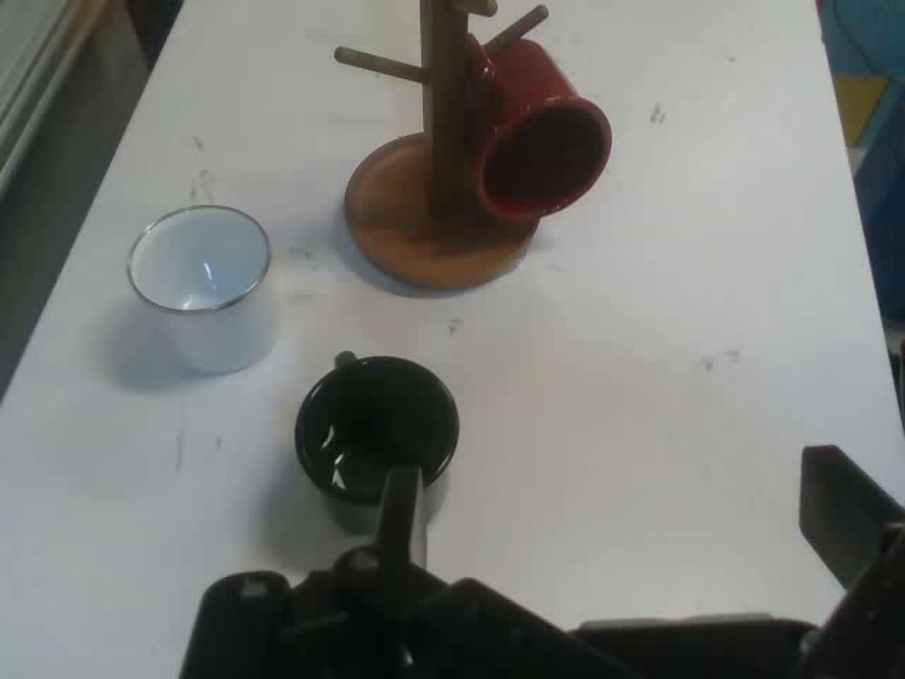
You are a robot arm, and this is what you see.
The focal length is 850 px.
To grasp the green mug @ column 376, row 427, the gripper must open about 9.0 centimetres.
Looking through the camera, the green mug @ column 376, row 427 is about 51.7 centimetres away.
From the green mug @ column 376, row 427 to the white mug @ column 202, row 280 it is 16.3 centimetres.
